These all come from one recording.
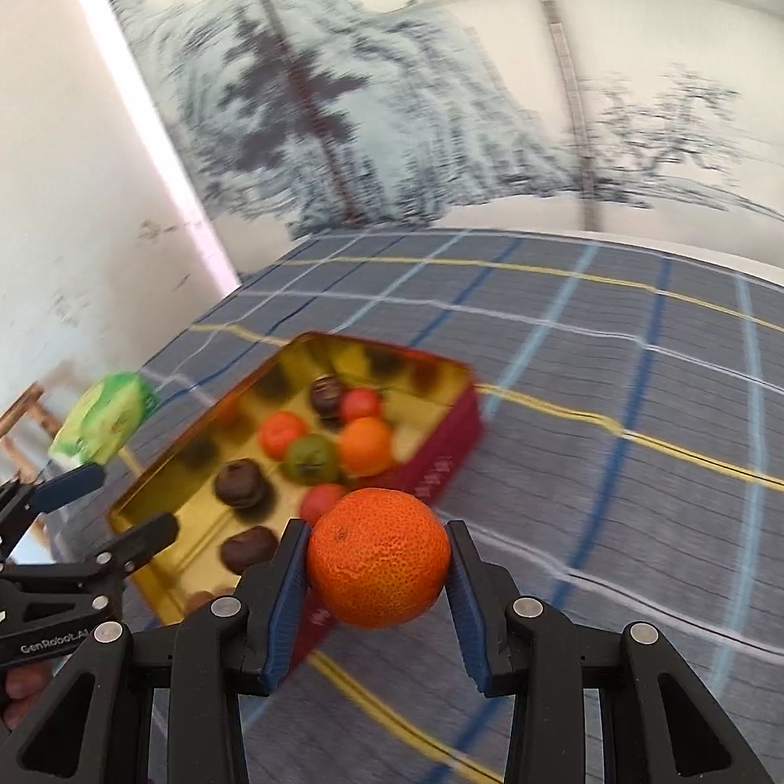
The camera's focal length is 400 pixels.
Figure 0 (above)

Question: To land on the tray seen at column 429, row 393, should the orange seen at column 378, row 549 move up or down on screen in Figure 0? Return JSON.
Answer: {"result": "up"}

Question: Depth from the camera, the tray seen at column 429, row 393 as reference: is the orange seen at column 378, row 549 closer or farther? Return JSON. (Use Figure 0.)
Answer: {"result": "closer"}

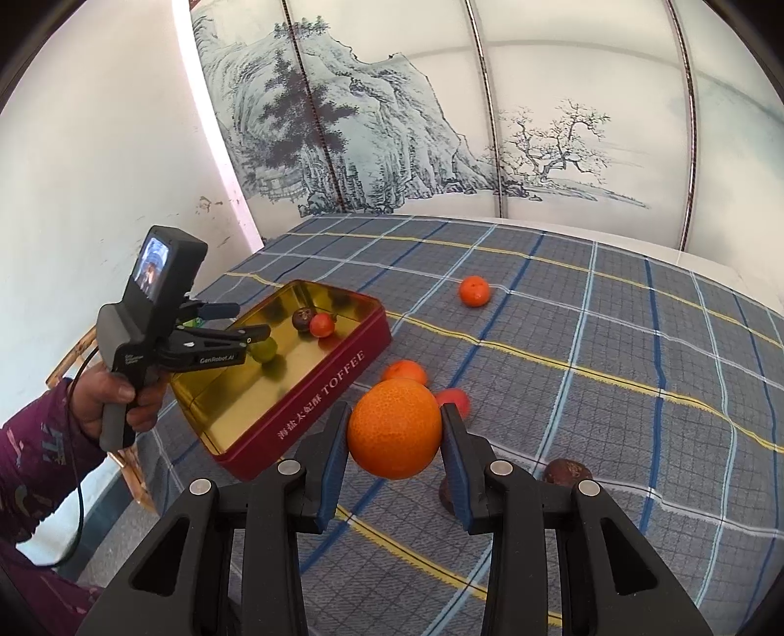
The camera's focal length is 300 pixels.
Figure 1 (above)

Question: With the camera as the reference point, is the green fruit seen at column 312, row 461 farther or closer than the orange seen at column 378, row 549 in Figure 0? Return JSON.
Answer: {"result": "farther"}

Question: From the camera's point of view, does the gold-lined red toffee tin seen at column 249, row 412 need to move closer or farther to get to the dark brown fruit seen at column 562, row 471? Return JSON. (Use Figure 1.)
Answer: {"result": "closer"}

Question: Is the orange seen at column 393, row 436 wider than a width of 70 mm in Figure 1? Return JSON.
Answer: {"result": false}

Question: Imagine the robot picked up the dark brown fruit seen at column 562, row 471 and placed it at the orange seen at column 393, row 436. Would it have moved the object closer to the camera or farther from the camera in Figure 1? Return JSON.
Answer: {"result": "closer"}

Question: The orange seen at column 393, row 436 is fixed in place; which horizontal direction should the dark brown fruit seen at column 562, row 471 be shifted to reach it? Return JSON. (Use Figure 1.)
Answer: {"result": "left"}

